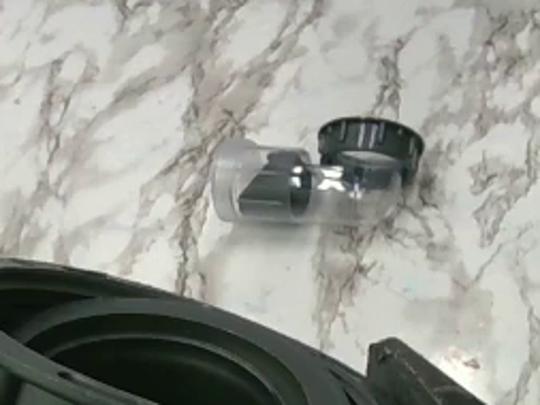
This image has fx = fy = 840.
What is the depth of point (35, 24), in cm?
81.1
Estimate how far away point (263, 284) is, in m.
0.56
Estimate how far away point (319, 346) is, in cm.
51.8
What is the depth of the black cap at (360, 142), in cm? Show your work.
Real size ≈ 6.4 cm
Opposite edges: (319, 132), (418, 158)
Size in pixels = √((418 - 319)² + (158 - 132)²) = 102 px
Distance from the camera = focal length · real size / size in pixels = 840 · 6.4 / 102 = 52.7 cm
